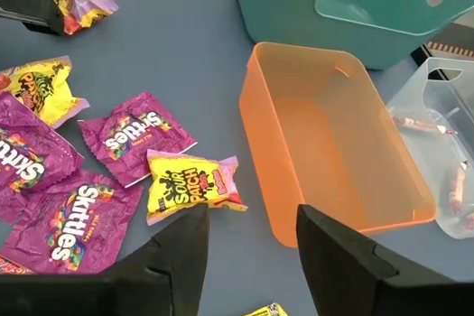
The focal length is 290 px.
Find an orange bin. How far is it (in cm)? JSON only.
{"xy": [336, 165], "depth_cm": 31.5}
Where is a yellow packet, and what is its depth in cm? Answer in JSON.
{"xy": [34, 80], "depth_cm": 23.6}
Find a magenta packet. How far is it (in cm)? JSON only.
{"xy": [141, 127], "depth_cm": 25.7}
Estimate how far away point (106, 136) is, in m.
0.244
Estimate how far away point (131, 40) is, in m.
0.313
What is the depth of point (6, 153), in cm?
21.0
